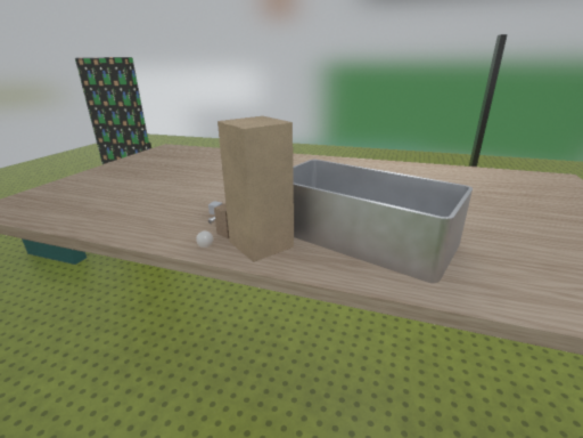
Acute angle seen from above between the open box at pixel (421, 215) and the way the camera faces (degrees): 54
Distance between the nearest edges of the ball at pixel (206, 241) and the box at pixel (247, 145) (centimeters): 3.0
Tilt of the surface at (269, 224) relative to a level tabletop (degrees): 90
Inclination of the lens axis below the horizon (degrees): 25
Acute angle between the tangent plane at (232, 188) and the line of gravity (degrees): 0
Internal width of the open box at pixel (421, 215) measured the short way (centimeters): 15.9
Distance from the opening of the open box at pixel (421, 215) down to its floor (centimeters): 10.7
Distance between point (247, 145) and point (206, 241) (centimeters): 21.3
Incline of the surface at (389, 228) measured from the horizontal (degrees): 90
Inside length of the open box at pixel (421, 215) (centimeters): 33.1
